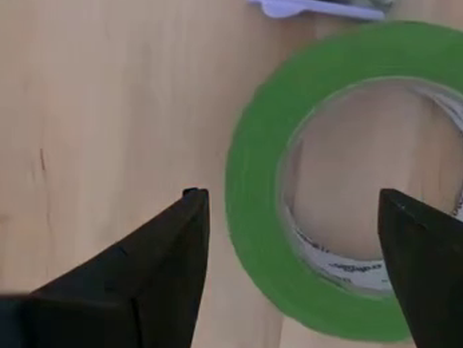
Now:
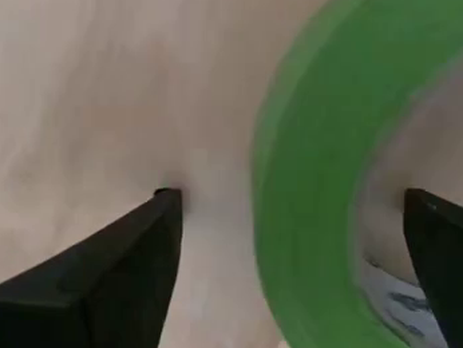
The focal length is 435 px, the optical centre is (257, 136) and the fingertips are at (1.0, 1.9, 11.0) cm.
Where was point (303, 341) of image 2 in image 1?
[276, 297]
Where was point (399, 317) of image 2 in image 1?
[335, 274]
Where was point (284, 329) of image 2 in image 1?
[264, 291]
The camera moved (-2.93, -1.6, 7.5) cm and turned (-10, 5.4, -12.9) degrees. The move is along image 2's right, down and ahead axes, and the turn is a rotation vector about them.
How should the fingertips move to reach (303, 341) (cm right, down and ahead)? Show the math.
Match in image 1: (276, 297)
Lens distortion: small
Corrected for the turn = (276, 297) rotated by (10, -5.4, 12.9) degrees = (209, 212)
Parallax in y = 212 - 341 = -129 px
Pixels from centre = 212 - 136 = 76 px
Depth = (focal length × move down - pixels from centre × move ahead) / parallax = (435 × (-1.6) - 76 × 7.5) / (-129) = (-696 - 570) / (-129) = -1266 / (-129) = 9.8 cm
Right of the camera = (x - centre x) × depth / focal length = (303 - 257) × 9.8 / 435 = 1.0 cm
Down from the camera = (y - centre y) × depth / focal length = (341 - 136) × 9.8 / 435 = 4.6 cm
From the fingertips = (right, down, depth) - fingertips = (1.0, 4.6, 9.8) - (1.0, 1.9, 11.0) = (0.0, 2.7, -1.2) cm
Would closing now pinch that exact spot? no
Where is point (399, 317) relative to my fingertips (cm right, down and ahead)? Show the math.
Match in image 1: (335, 274)
Lens distortion: small
Corrected for the turn = (335, 274) rotated by (10, -5.4, 12.9) degrees = (268, 202)
Parallax in x = 268 - 399 = -131 px
Pixels from centre = 268 - 257 = 11 px
Depth = (focal length × move right - pixels from centre × move ahead) / parallax = (435 × (-2.93) - 11 × 7.5) / (-131) = (-1274.55 - 82.5) / (-131) = -1357.05 / (-131) = 10.4 cm
Right of the camera = (x - centre x) × depth / focal length = (399 - 257) × 10.4 / 435 = 3.4 cm
Down from the camera = (y - centre y) × depth / focal length = (317 - 136) × 10.4 / 435 = 4.3 cm
From the fingertips = (right, down, depth) - fingertips = (3.4, 4.3, 10.4) - (1.0, 1.9, 11.0) = (2.4, 2.4, -0.6) cm
Would closing now pinch that exact spot? no
